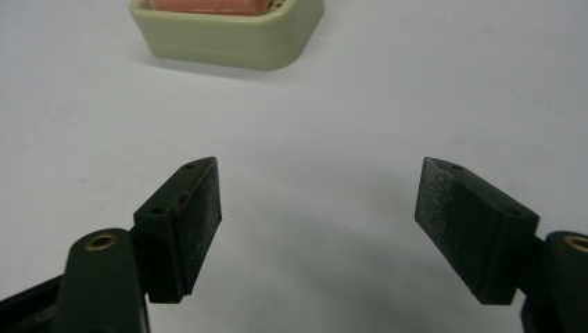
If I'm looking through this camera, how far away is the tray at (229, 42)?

Around 18.8cm.

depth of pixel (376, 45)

Around 19.2cm.

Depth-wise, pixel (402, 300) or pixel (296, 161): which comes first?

Pixel (402, 300).

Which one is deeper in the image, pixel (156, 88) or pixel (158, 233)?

Pixel (156, 88).

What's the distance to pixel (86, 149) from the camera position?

Around 18.1cm.

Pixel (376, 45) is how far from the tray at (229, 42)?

Around 9.3cm.

